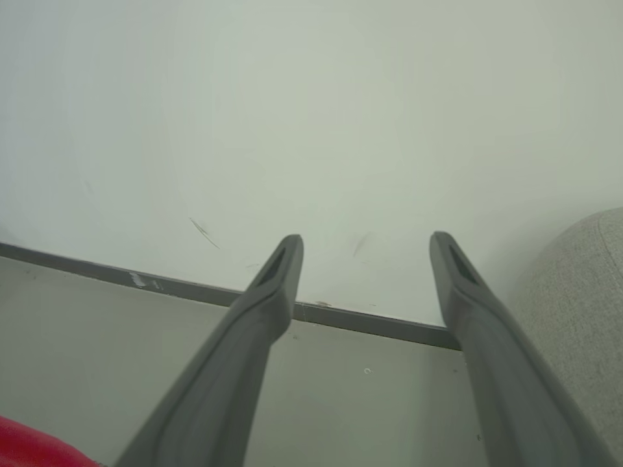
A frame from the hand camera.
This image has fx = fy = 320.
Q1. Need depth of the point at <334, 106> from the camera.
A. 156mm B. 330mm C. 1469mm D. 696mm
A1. B

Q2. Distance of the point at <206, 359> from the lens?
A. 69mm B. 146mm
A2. A

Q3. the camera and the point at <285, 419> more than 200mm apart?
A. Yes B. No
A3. A

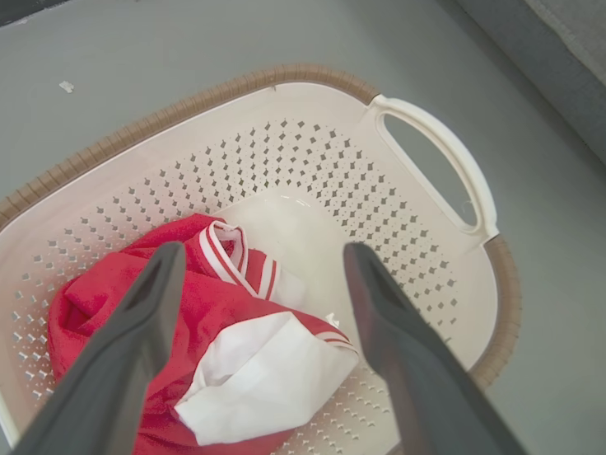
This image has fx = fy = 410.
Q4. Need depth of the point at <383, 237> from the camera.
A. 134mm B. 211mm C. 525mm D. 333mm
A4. D

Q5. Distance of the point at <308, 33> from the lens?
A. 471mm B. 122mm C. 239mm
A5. A

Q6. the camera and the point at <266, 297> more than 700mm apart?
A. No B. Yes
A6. A

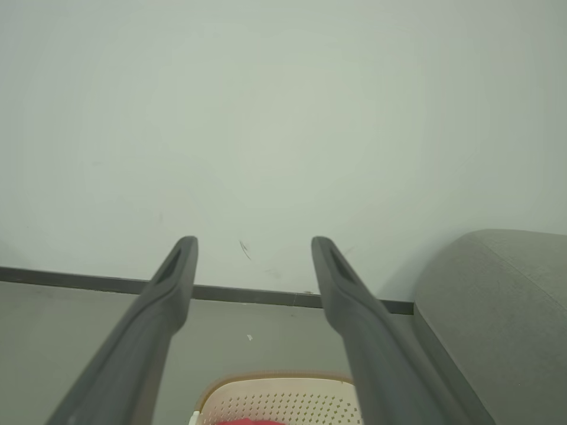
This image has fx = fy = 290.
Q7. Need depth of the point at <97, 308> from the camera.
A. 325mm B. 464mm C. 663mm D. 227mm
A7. C

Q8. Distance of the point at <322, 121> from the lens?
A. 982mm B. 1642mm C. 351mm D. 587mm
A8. D

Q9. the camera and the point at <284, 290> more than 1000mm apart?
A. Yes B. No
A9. B

